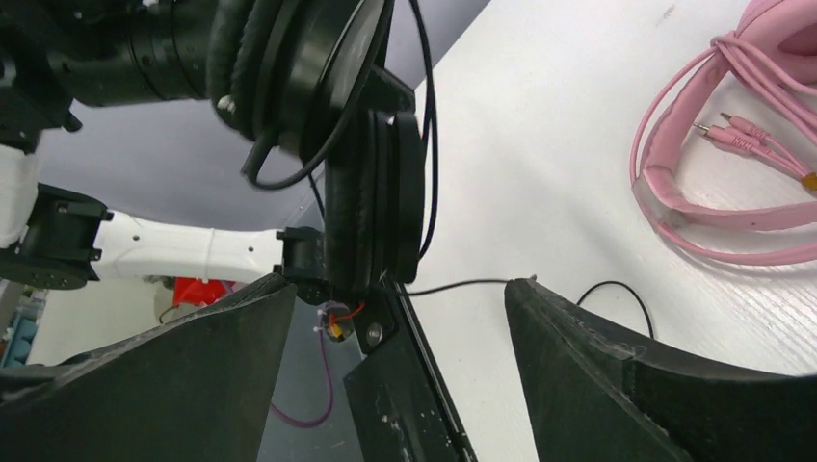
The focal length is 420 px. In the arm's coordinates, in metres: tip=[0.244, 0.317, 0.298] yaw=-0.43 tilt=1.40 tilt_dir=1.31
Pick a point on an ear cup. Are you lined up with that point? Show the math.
Ear cup: at (341, 225)
Spot straight below the gripper: (646, 365)
Offset right in the picture ≈ -0.003 m
Offset up in the picture ≈ 0.014 m
Picture right, in the arm's axes = (cos(yaw), sin(yaw)) = (cos(-0.43), sin(-0.43)) = (0.909, -0.417)
Picture up, in the arm's axes = (-sin(yaw), cos(yaw)) = (0.417, 0.909)
Move = offset right * picture right + offset up * picture up = -0.003 * (0.909, -0.417) + 0.014 * (0.417, 0.909) = (0.003, 0.014) m
Target = tip + move = (0.244, 0.317) + (0.003, 0.014) = (0.247, 0.331) m
Distance to move = sqrt(0.003^2 + 0.014^2) = 0.014 m
Lined up (within 0.02 m)? 0.014 < 0.02, so yes
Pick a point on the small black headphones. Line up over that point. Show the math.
Small black headphones: at (293, 47)
Spot straight below the gripper: (646, 365)
Offset right in the picture ≈ 0.012 m (measured parallel to the ground, though from here the point appears left of the landing spot)
Offset up in the picture ≈ 0.058 m
Picture right, in the arm's axes = (cos(yaw), sin(yaw)) = (cos(-0.43), sin(-0.43)) = (0.909, -0.417)
Picture up, in the arm's axes = (-sin(yaw), cos(yaw)) = (0.417, 0.909)
Move = offset right * picture right + offset up * picture up = 0.012 * (0.909, -0.417) + 0.058 * (0.417, 0.909) = (0.035, 0.048) m
Target = tip + move = (0.244, 0.317) + (0.035, 0.048) = (0.279, 0.365) m
Distance to move = sqrt(0.035^2 + 0.048^2) = 0.059 m
Lined up already (within 0.02 m)? 0.059 >= 0.02, so no
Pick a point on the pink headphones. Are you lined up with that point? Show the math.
Pink headphones: at (767, 52)
Spot straight below the gripper: (646, 365)
Offset right in the picture ≈ 0.143 m
Offset up in the picture ≈ 0.189 m
Picture right, in the arm's axes = (cos(yaw), sin(yaw)) = (cos(-0.43), sin(-0.43)) = (0.909, -0.417)
Picture up, in the arm's axes = (-sin(yaw), cos(yaw)) = (0.417, 0.909)
Move = offset right * picture right + offset up * picture up = 0.143 * (0.909, -0.417) + 0.189 * (0.417, 0.909) = (0.209, 0.112) m
Target = tip + move = (0.244, 0.317) + (0.209, 0.112) = (0.453, 0.429) m
Distance to move = sqrt(0.209^2 + 0.112^2) = 0.237 m
Lined up (within 0.02 m)? 0.237 >= 0.02, so no
